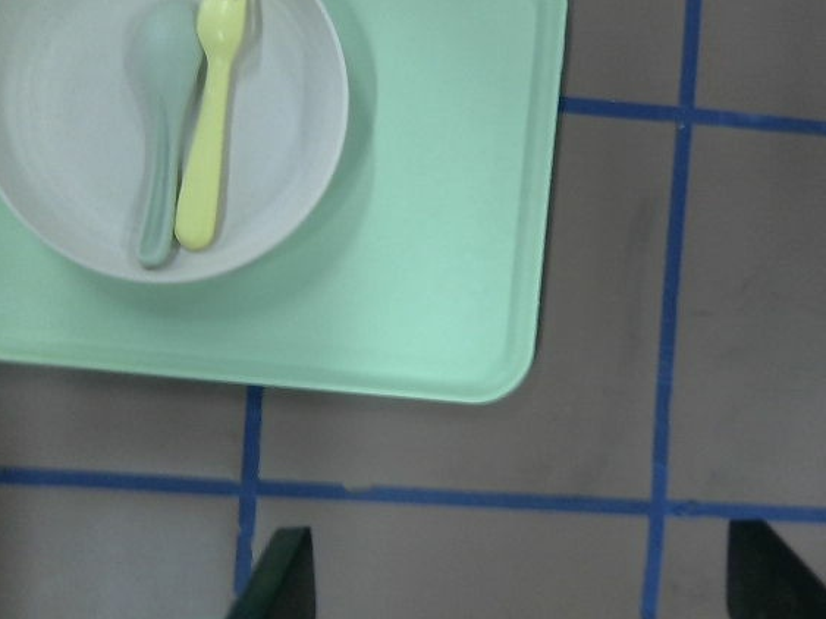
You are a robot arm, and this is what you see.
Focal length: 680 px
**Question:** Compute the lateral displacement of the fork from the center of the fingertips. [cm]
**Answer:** 14.9 cm left.

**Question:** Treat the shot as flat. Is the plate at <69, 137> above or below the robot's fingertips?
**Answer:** Above.

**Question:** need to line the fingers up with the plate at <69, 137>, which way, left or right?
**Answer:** Left.

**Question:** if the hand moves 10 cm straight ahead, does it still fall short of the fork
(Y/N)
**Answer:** Y.

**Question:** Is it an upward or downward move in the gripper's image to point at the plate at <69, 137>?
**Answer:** Up.

